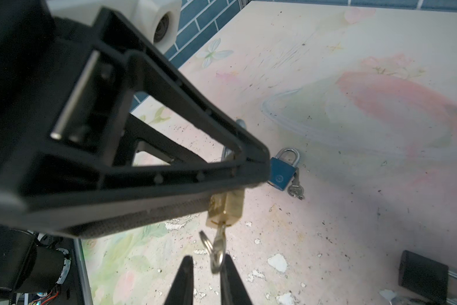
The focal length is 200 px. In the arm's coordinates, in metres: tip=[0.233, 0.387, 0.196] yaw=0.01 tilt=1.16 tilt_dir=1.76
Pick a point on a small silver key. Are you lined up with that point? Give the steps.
Small silver key: at (219, 237)
Going straight down, the gripper lands at: (263, 294)
Offset right in the picture ≈ 0.012 m (as if seen from straight overhead; perspective puts the point's pixel left of the landing spot)
Offset up in the picture ≈ 0.009 m
Picture right, in the arm's axes = (cos(yaw), sin(yaw)) = (cos(0.01), sin(0.01)) = (1.000, 0.010)
Picture up, in the arm's axes = (-sin(yaw), cos(yaw)) = (-0.010, 1.000)
Move = offset right × picture right + offset up × picture up = 0.012 × (1.000, 0.010) + 0.009 × (-0.010, 1.000) = (0.012, 0.009) m
Goal = tip + move = (0.233, 0.387) + (0.012, 0.009) = (0.245, 0.396) m
Distance to move = √(0.012² + 0.009²) = 0.015 m
Lined up (within 0.02 m)? 0.015 < 0.02, so yes
